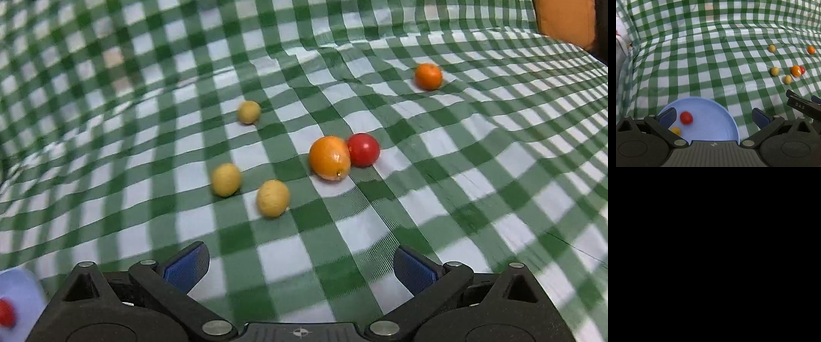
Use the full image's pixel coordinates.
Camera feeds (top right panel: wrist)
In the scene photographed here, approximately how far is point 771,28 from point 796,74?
24.5 cm

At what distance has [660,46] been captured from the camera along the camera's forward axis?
0.383 m

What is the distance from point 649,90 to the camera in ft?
0.914

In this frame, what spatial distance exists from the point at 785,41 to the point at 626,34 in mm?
657

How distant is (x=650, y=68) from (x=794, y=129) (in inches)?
15.11

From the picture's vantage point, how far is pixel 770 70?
0.338m

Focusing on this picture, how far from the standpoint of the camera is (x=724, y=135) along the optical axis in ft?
0.784

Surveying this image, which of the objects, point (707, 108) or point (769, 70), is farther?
point (769, 70)

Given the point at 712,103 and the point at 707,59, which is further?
the point at 707,59

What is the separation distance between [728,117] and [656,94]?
20.0 centimetres

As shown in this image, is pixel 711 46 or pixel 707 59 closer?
pixel 707 59

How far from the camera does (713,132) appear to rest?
0.243 metres

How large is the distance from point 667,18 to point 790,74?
51.1 cm

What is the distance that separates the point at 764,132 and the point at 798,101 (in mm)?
182

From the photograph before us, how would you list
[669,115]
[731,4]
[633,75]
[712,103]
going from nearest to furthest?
1. [669,115]
2. [712,103]
3. [633,75]
4. [731,4]

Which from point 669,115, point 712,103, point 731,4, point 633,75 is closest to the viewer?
point 669,115

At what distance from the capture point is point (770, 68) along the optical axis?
13.51 inches

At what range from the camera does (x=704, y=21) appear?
1.447 ft

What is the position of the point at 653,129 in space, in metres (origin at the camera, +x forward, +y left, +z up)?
(0.069, 0.047, -0.034)

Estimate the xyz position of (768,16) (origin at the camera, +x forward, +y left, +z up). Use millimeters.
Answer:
(455, -246, 320)

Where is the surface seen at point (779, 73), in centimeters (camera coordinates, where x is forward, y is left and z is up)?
(33.4, -19.5, 3.0)

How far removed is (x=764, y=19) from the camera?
1.534 feet

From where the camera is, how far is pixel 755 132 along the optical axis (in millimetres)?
247
